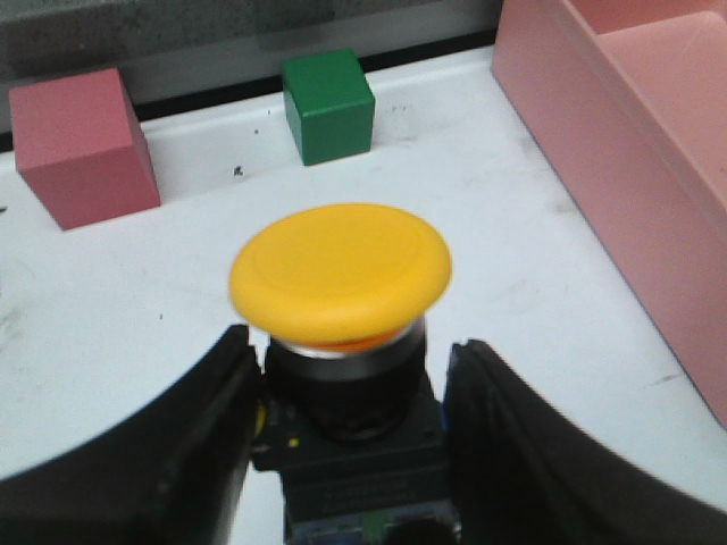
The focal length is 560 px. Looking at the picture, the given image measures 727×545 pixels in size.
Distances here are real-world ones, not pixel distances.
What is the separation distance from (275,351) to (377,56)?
0.351m

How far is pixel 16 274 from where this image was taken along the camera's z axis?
0.328 m

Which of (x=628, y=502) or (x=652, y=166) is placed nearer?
(x=628, y=502)

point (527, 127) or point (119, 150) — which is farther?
point (527, 127)

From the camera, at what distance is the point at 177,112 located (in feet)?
1.308

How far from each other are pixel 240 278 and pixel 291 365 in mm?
18

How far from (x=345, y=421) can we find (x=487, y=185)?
296 millimetres

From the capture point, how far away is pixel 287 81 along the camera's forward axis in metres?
0.350

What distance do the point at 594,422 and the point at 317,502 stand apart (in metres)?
0.241

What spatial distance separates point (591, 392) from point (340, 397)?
0.828 feet

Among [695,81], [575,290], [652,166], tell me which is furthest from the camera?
[695,81]

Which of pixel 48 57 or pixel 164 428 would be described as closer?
pixel 164 428

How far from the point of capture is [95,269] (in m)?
0.333

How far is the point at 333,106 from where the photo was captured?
1.121 feet

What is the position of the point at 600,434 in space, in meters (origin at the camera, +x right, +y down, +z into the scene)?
(0.126, 0.100, 0.300)

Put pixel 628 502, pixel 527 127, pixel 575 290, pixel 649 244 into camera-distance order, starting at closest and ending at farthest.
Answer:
pixel 628 502
pixel 649 244
pixel 575 290
pixel 527 127

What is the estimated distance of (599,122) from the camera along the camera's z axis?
31.9cm

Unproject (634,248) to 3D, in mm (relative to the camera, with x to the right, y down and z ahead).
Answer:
(156, 0, 323)

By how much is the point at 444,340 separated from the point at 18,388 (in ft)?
0.757

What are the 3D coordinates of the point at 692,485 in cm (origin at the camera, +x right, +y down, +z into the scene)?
(16.9, 12.3, 28.9)

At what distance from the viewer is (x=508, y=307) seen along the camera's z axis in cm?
33.4

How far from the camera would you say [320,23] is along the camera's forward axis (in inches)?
14.53

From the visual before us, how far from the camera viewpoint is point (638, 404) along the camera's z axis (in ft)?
1.013
